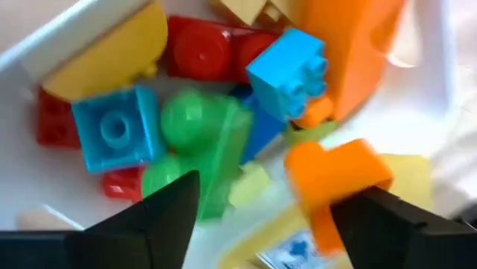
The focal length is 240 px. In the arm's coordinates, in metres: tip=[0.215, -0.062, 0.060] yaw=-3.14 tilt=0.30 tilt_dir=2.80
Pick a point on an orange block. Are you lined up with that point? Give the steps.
Orange block: pixel (333, 178)
Where the gripper would land: (247, 154)
Error right in the picture ≈ 0.016 m
Error up in the picture ≈ 0.014 m, ignoring height (the point only appears below the landing spot because of the viewpoint)
Picture right, in the arm's axes = (cos(yaw), sin(yaw)) = (cos(-3.14), sin(-3.14)) = (-1.000, -0.002)
Picture up, in the arm's axes = (-sin(yaw), cos(yaw)) = (0.002, -1.000)
Move = error right × picture right + error up × picture up = 0.016 × (-1.000, -0.002) + 0.014 × (0.002, -1.000) = (-0.016, -0.014) m
Goal = tip + move = (0.215, -0.062) + (-0.016, -0.014) = (0.199, -0.076) m
Length of the move = √((-0.016)² + (-0.014)²) = 0.021 m
Lined up (within 0.02 m)? 0.021 ≥ 0.02, so no
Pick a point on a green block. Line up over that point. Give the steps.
Green block: pixel (200, 142)
Where the gripper would land: (247, 154)
Error right in the picture ≈ -0.025 m
Error up in the picture ≈ 0.014 m
Picture right, in the arm's axes = (cos(yaw), sin(yaw)) = (cos(-3.14), sin(-3.14)) = (-1.000, -0.002)
Picture up, in the arm's axes = (-sin(yaw), cos(yaw)) = (0.002, -1.000)
Move = error right × picture right + error up × picture up = -0.025 × (-1.000, -0.002) + 0.014 × (0.002, -1.000) = (0.025, -0.014) m
Goal = tip + move = (0.215, -0.062) + (0.025, -0.014) = (0.240, -0.076) m
Length of the move = √(0.025² + (-0.014)²) = 0.029 m
Lined up to begin with (within 0.02 m)? 0.029 ≥ 0.02, so no
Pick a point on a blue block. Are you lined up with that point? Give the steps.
Blue block: pixel (114, 134)
Where the gripper would land: (247, 154)
Error right in the picture ≈ -0.062 m
Error up in the picture ≈ 0.019 m
Picture right, in the arm's axes = (cos(yaw), sin(yaw)) = (cos(-3.14), sin(-3.14)) = (-1.000, -0.002)
Picture up, in the arm's axes = (-sin(yaw), cos(yaw)) = (0.002, -1.000)
Move = error right × picture right + error up × picture up = -0.062 × (-1.000, -0.002) + 0.019 × (0.002, -1.000) = (0.062, -0.019) m
Goal = tip + move = (0.215, -0.062) + (0.062, -0.019) = (0.277, -0.081) m
Length of the move = √(0.062² + (-0.019)²) = 0.065 m
Lined up (within 0.02 m)? 0.065 ≥ 0.02, so no
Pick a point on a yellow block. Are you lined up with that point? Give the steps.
Yellow block: pixel (112, 55)
Where the gripper would land: (247, 154)
Error right in the picture ≈ -0.059 m
Error up in the picture ≈ 0.050 m
Picture right, in the arm's axes = (cos(yaw), sin(yaw)) = (cos(-3.14), sin(-3.14)) = (-1.000, -0.002)
Picture up, in the arm's axes = (-sin(yaw), cos(yaw)) = (0.002, -1.000)
Move = error right × picture right + error up × picture up = -0.059 × (-1.000, -0.002) + 0.050 × (0.002, -1.000) = (0.059, -0.050) m
Goal = tip + move = (0.215, -0.062) + (0.059, -0.050) = (0.274, -0.112) m
Length of the move = √(0.059² + (-0.050)²) = 0.077 m
Lined up (within 0.02 m)? 0.077 ≥ 0.02, so no
